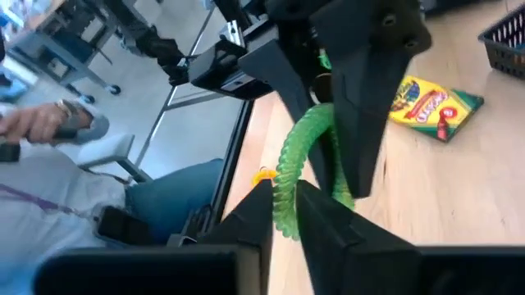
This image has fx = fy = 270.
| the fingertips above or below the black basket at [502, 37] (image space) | below |
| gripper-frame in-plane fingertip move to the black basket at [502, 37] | right: 27.2 cm, up: 6.6 cm |
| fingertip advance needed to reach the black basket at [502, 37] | 24.1 cm |
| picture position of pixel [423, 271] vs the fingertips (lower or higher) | lower |
